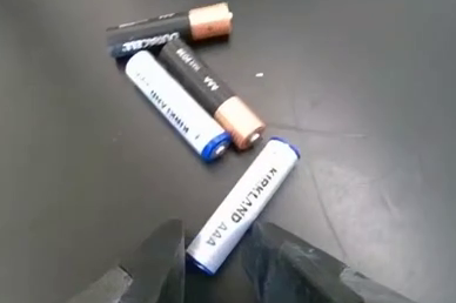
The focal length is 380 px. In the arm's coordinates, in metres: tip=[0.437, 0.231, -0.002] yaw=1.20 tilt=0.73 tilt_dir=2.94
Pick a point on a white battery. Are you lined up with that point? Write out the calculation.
White battery: at (237, 210)
Going straight down, the gripper lands at: (219, 236)
Error right in the image: about 0.006 m
Error up in the image: about 0.003 m
Image right, in the arm's axes = (cos(yaw), sin(yaw)) = (cos(1.20), sin(1.20)) = (0.362, 0.932)
Image up, in the arm's axes = (-sin(yaw), cos(yaw)) = (-0.932, 0.362)
Move = error right * image right + error up * image up = 0.006 * (0.362, 0.932) + 0.003 * (-0.932, 0.362) = (-0.001, 0.007) m
Goal = tip + move = (0.437, 0.231) + (-0.001, 0.007) = (0.436, 0.238) m
Distance to move = sqrt((-0.001)^2 + 0.007^2) = 0.007 m
Lined up (within 0.02 m)? 0.007 < 0.02, so yes
